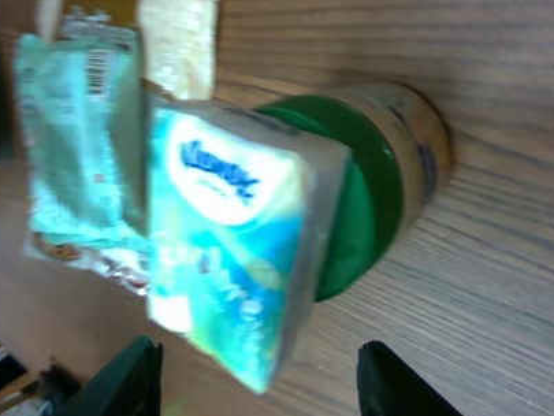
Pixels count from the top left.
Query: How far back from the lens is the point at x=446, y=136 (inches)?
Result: 7.1 in
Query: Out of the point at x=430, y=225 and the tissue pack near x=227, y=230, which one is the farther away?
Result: The point at x=430, y=225
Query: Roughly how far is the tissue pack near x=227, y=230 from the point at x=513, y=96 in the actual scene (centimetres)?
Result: 12.4 cm
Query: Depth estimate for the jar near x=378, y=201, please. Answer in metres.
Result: 0.126 m
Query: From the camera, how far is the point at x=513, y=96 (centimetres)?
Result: 16.8 cm
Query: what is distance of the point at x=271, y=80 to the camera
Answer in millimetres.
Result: 226 mm
